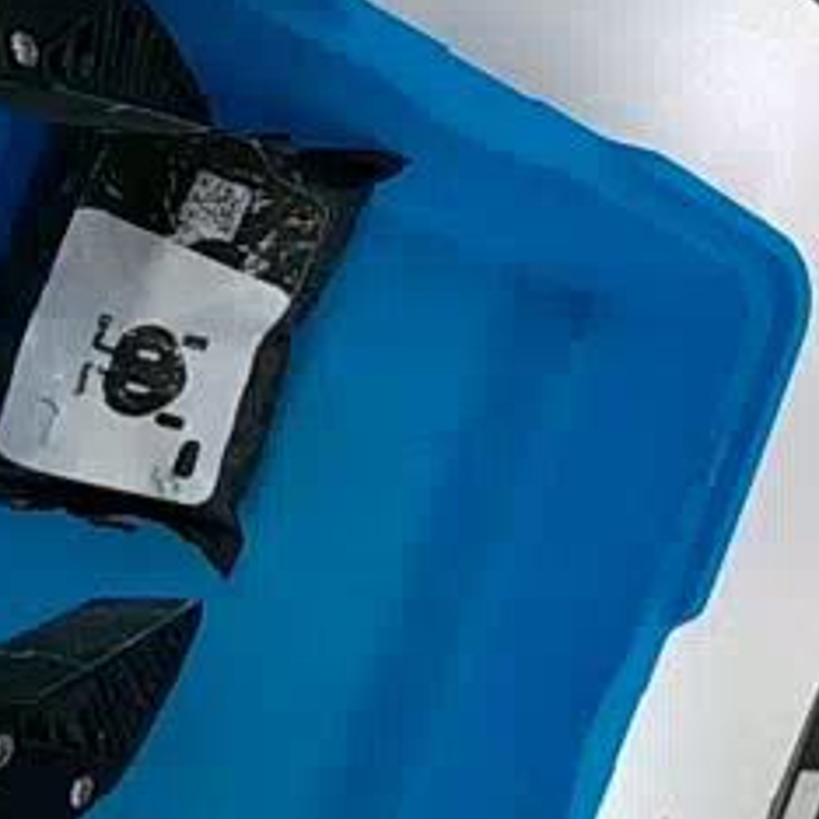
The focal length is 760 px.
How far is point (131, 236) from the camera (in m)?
0.179
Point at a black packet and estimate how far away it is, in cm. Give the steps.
Pixel: (159, 278)
Edge pixels: (66, 508), (223, 138)
Size in pixels = √((223 - 66)² + (508 - 138)²) = 402 px
Real size ≈ 10.2 cm
Depth = focal length × real size / size in pixels = 760 × 10.2 / 402 = 19.3 cm
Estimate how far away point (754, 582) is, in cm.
34.6
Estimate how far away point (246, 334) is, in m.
0.198
